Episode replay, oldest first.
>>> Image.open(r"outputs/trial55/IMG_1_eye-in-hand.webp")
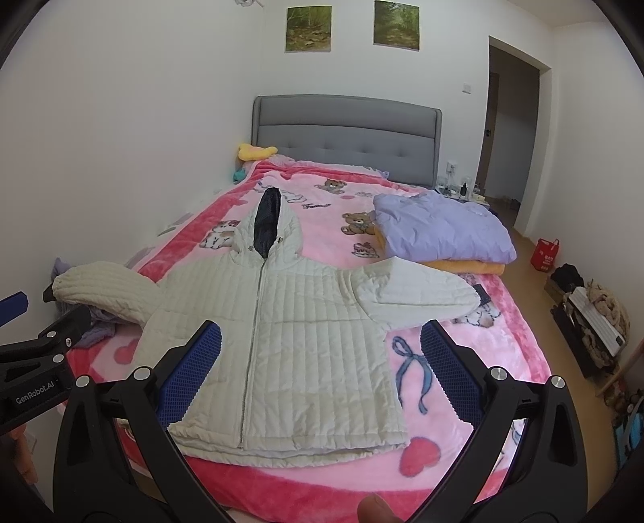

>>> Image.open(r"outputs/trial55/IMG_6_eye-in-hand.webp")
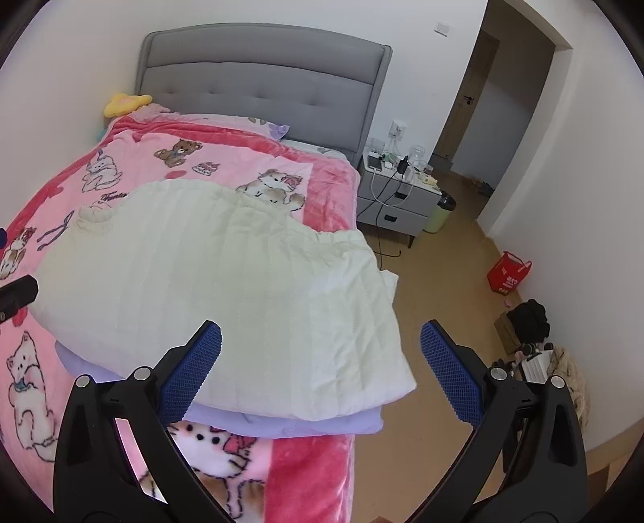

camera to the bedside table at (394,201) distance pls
1.275 m

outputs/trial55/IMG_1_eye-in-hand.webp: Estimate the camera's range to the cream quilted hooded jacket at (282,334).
0.489 m

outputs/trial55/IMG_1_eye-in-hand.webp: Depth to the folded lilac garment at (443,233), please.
0.671 m

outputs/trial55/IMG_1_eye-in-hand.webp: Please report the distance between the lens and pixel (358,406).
0.358 m

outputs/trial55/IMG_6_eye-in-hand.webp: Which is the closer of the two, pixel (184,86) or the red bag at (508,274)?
pixel (184,86)

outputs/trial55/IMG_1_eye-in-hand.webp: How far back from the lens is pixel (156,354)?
0.395 m

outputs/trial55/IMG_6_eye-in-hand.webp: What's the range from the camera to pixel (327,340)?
0.227 m

